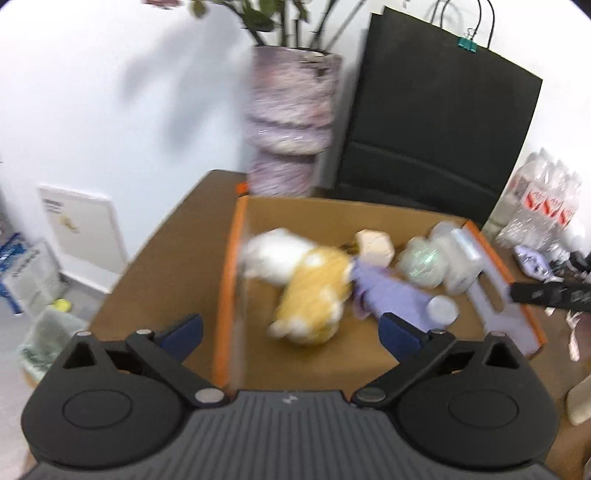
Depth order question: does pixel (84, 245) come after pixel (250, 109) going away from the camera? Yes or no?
yes
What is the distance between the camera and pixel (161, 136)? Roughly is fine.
0.50 m
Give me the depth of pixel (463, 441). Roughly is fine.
0.04 m
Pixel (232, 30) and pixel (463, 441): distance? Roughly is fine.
0.53 m
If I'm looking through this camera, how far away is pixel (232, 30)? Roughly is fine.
0.35 m
